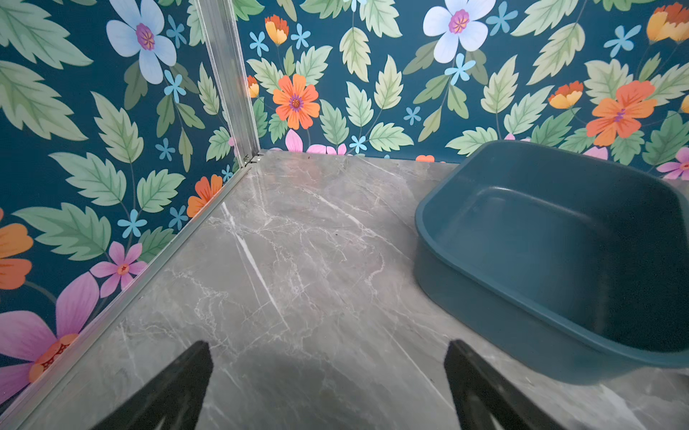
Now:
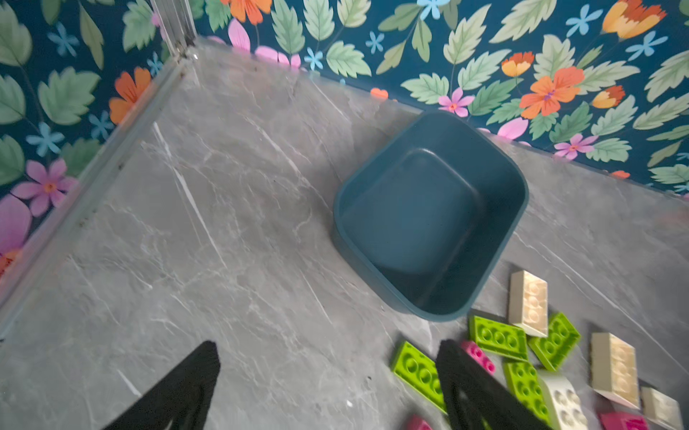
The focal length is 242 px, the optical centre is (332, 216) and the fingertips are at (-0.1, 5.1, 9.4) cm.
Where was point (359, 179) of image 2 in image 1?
[434, 203]
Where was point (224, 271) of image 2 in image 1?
[286, 333]
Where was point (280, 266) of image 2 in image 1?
[357, 323]
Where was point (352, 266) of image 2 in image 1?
[458, 316]
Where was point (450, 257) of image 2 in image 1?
[603, 297]
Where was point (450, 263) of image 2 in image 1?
[606, 303]
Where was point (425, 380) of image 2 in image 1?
out of view
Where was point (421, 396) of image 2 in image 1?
out of view
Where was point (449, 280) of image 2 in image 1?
[621, 326]
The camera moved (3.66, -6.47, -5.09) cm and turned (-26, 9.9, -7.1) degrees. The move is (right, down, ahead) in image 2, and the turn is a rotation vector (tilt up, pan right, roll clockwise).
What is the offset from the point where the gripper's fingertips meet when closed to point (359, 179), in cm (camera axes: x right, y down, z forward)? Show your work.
Same point in image 1: (434, 203)
Lens distortion: small
Corrected for the turn = (434, 203) rotated by (26, -9.9, 7.1) degrees = (404, 98)
Parallax in y = 98 - 179 = -81 px
Pixels from centre = 98 - 216 = -118 px
Depth = (focal length * move down - pixels from centre * move ahead) / parallax = (242 * (-6.47) - (-118) * (-5.09)) / (-81) = (-1565.74 - 600.62) / (-81) = -2166.36 / (-81) = 26.7 cm
Right of the camera ≈ 3.0 cm
Down from the camera ≈ -3.9 cm
Offset = (right, down, depth) - fingertips = (3.0, -3.9, 26.7) - (-0.1, 5.1, 9.4) = (3.1, -9.0, 17.3) cm
Would closing now pinch that exact spot? no
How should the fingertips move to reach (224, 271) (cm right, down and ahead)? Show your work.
Same point in image 1: (286, 333)
Lens distortion: small
Corrected for the turn = (286, 333) rotated by (26, -9.9, 7.1) degrees = (240, 209)
Parallax in y = 209 - 271 = -62 px
Pixels from centre = 209 - 216 = -7 px
Depth = (focal length * move down - pixels from centre * move ahead) / parallax = (242 * (-6.47) - (-7) * (-5.09)) / (-62) = (-1565.74 - 35.63) / (-62) = -1601.37 / (-62) = 25.8 cm
Right of the camera ≈ -11.5 cm
Down from the camera ≈ 5.4 cm
Offset = (right, down, depth) - fingertips = (-11.5, 5.4, 25.8) - (-0.1, 5.1, 9.4) = (-11.4, 0.3, 16.4) cm
Would closing now pinch that exact spot? no
